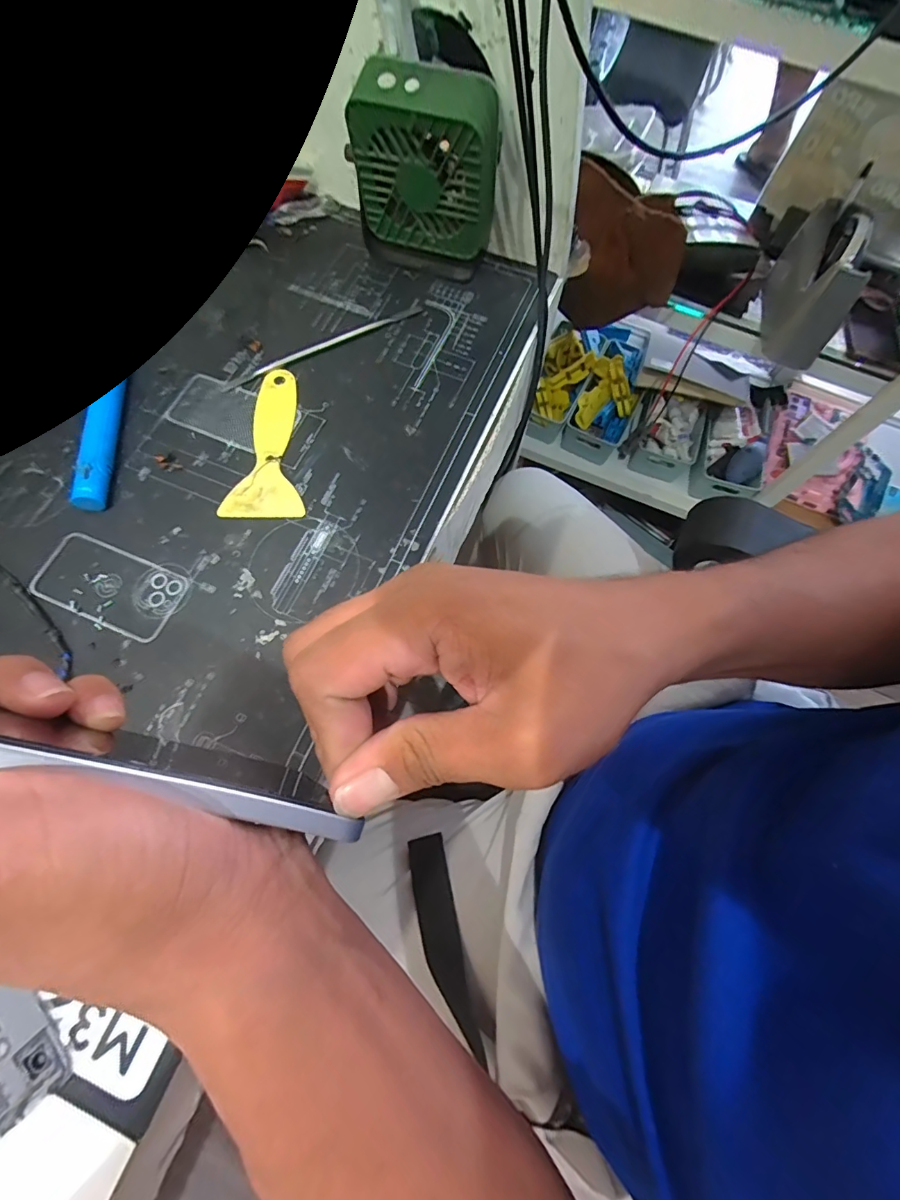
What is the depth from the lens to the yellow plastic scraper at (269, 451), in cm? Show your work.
Edge pixels: (277, 368), (276, 519)
Physical size across the line of sight ≈ 10.7 cm
Apparent size = √((277 − 276)² + (519 − 368)²) = 151 px
Focal length ≈ 470 px
Distance = focal length × physical size ÷ apparent size = 470 × 10.7 ÷ 151 = 33.3 cm
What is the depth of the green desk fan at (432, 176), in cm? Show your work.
Edge pixels: (426, 62), (426, 263)
Physical size across the line of sight ≈ 14.6 cm
Apparent size = 263 − 62 = 201 px
Distance = focal length × physical size ÷ apparent size = 470 × 14.6 ÷ 201 = 34.1 cm
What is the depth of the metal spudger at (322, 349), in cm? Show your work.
Edge pixels: (224, 387), (424, 306)
Physical size across the line of sight ≈ 16.7 cm
Apparent size = √((424 − 224)² + (387 − 306)²) = 216 px
Distance = focal length × physical size ÷ apparent size = 470 × 16.7 ÷ 216 = 36.3 cm
